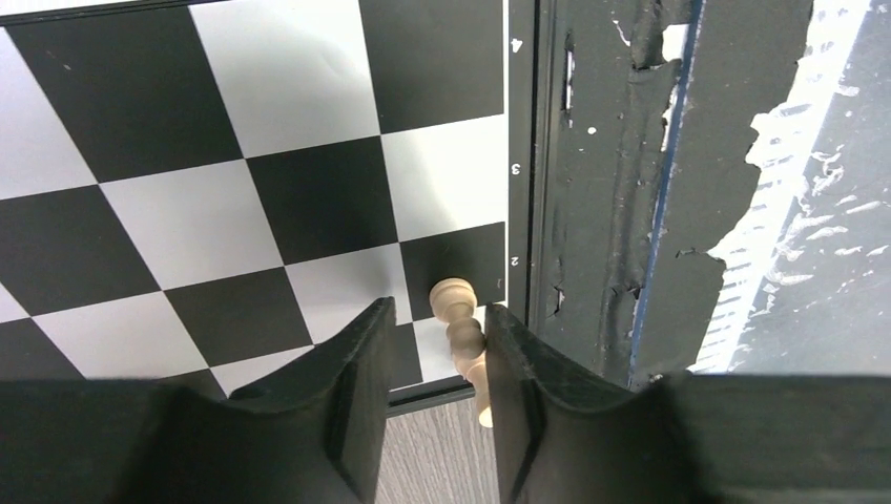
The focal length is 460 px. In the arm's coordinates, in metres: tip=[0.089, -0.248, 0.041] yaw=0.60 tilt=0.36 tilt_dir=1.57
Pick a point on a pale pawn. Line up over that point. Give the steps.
Pale pawn: at (460, 331)
Going straight down, the gripper lands at: (434, 306)
Gap right in the image ≈ 0.006 m
Gap up in the image ≈ 0.000 m
Image right, in the arm's axes = (cos(yaw), sin(yaw)) = (cos(0.60), sin(0.60)) = (0.825, 0.565)
Image up, in the arm's axes = (-sin(yaw), cos(yaw)) = (-0.565, 0.825)
Move = gap right × image right + gap up × image up = 0.006 × (0.825, 0.565) + 0.000 × (-0.565, 0.825) = (0.005, 0.003) m
New position = tip + move = (0.089, -0.248) + (0.005, 0.003) = (0.094, -0.245) m
Length of the move = √(0.005² + 0.003²) = 0.006 m
Lined up to begin with (within 0.02 m)? 0.006 < 0.02, so yes
